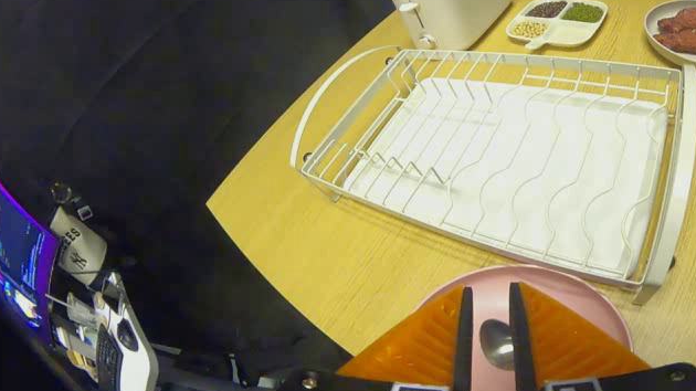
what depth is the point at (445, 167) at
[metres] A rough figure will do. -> 0.40 m
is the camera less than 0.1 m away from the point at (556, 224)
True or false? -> False
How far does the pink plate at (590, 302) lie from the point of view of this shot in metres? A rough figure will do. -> 0.23 m
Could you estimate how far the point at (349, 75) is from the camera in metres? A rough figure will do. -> 0.68 m
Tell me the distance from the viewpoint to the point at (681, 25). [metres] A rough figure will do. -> 0.29 m
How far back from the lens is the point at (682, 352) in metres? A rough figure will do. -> 0.17 m
